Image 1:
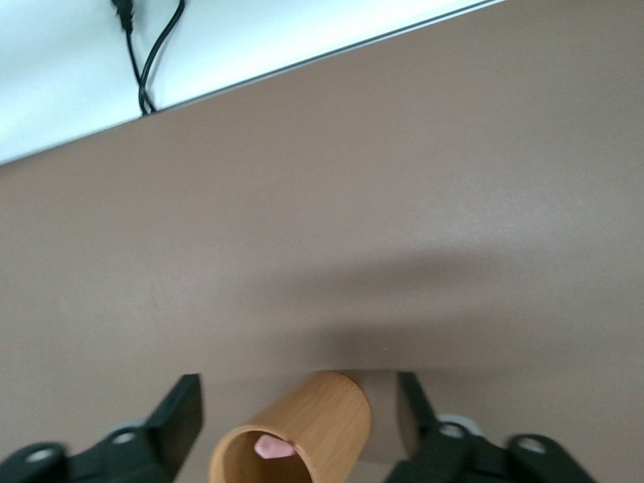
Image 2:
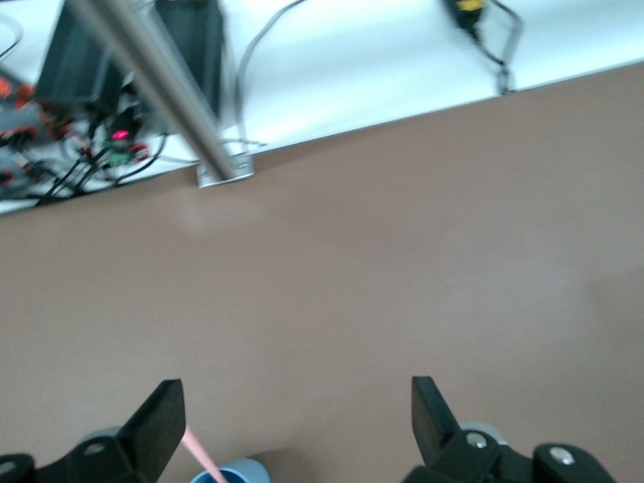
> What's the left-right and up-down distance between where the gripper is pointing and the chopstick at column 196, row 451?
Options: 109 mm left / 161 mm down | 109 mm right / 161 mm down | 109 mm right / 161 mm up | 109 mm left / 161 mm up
109 mm left / 161 mm down
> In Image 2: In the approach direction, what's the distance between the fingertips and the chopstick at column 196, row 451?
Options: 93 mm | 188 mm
188 mm
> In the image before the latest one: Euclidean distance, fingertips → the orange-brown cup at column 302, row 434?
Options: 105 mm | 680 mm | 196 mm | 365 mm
105 mm
